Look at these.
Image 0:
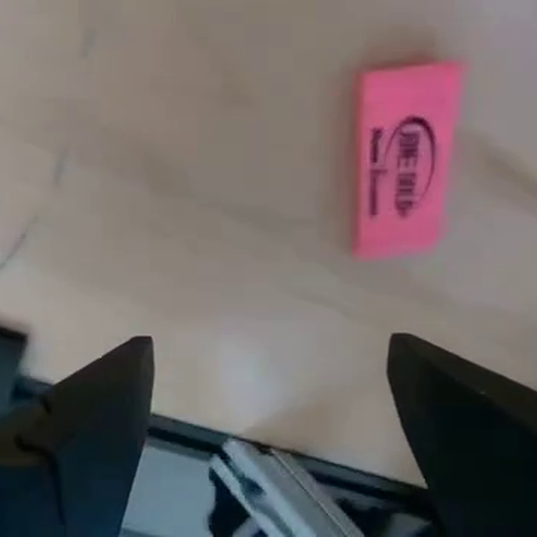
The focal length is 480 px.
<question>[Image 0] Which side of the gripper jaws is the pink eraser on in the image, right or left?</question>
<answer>Right</answer>
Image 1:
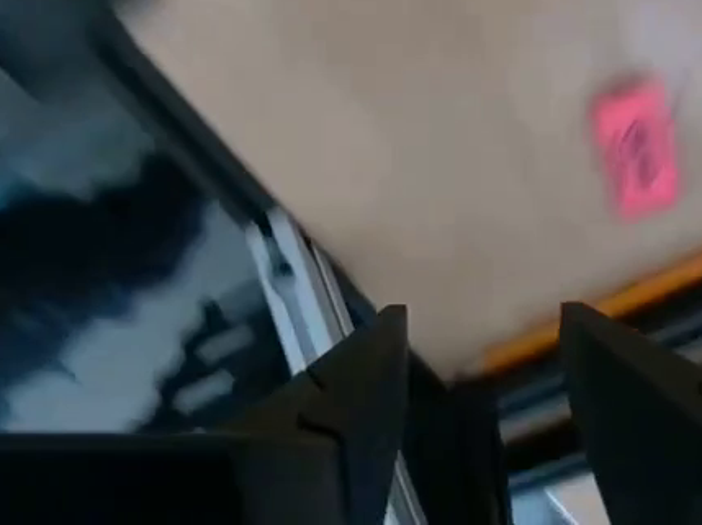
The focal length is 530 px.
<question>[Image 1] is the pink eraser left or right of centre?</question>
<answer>Right</answer>
